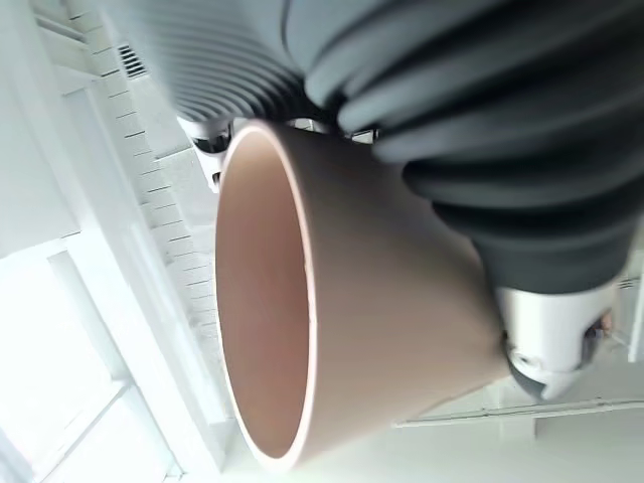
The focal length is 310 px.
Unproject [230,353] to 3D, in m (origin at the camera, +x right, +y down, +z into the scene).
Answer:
(-0.039, 0.037, 0.127)

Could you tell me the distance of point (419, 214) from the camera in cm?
8.1

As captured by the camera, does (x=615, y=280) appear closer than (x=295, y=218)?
Yes

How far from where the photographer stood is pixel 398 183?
0.081 meters

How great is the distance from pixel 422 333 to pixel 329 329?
24mm

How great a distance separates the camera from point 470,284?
0.081 metres

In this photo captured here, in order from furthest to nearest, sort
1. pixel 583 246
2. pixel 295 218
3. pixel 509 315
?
1. pixel 295 218
2. pixel 509 315
3. pixel 583 246

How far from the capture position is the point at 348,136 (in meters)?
0.086

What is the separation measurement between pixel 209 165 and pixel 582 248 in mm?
112

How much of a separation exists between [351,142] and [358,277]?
36 mm

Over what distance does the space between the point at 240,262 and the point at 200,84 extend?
2.82 inches

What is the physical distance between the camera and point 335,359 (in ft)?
0.214

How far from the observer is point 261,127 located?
81mm

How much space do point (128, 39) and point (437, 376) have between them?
0.329 ft

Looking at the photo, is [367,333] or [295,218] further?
[295,218]

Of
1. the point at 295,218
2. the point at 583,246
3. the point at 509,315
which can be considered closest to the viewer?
the point at 583,246

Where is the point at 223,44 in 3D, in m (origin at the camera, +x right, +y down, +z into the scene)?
(-0.021, -0.043, 0.063)

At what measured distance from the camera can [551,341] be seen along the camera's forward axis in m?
0.075

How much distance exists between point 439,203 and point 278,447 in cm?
8.5

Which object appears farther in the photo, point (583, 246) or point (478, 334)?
point (478, 334)

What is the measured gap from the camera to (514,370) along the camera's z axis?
0.277 feet

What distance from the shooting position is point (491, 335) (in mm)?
85

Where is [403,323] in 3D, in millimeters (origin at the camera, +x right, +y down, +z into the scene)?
(17, 14, 72)
